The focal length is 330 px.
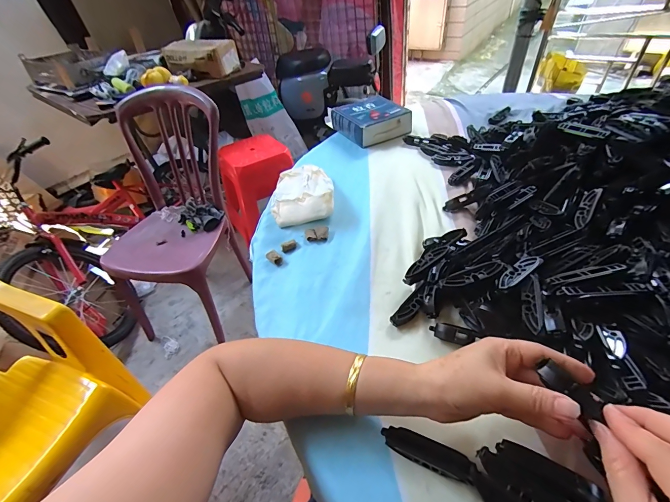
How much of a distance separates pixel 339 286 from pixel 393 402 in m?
0.20

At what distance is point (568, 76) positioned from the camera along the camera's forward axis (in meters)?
2.08

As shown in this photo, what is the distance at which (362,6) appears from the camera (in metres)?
2.38

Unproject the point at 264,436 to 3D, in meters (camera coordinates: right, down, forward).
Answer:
(-0.236, 0.624, 1.096)

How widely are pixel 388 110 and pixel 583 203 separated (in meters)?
0.48

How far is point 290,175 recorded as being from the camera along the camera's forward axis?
627 mm

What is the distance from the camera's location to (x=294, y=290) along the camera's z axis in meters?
0.45

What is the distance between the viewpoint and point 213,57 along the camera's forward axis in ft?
5.15

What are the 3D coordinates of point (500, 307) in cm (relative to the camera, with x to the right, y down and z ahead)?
(18.0, 6.2, 35.4)

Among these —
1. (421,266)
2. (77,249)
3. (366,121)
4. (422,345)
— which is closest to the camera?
(422,345)

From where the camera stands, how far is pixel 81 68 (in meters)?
1.60

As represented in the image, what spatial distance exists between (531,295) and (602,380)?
94 mm

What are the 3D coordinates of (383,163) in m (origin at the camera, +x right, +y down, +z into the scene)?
(0.102, -0.183, 0.683)

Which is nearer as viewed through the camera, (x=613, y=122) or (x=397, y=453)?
(x=397, y=453)

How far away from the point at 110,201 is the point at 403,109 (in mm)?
1673

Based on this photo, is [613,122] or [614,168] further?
[613,122]

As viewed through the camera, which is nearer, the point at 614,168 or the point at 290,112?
the point at 614,168

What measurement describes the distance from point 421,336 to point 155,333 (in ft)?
4.87

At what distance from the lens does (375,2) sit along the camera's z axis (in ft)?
7.74

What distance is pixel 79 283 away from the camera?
1446 mm

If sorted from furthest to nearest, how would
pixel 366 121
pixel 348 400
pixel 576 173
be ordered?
1. pixel 366 121
2. pixel 576 173
3. pixel 348 400

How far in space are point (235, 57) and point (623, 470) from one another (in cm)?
203.2

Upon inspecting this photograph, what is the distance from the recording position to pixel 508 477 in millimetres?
269
